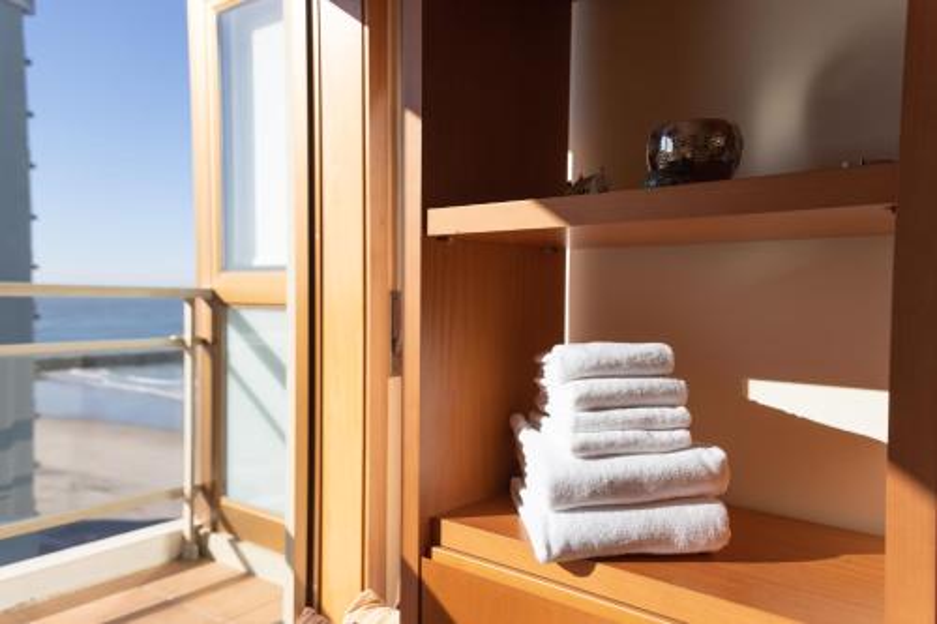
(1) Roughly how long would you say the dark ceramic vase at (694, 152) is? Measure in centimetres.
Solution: 16.2 centimetres
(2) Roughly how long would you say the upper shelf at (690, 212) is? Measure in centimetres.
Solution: 68.9 centimetres
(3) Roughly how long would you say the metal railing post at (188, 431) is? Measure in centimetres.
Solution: 115.5 centimetres
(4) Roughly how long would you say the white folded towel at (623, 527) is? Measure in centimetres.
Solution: 31.3 centimetres
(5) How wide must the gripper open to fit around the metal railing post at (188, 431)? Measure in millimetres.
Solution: 59 millimetres
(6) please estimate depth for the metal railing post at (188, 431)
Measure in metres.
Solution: 3.698 metres
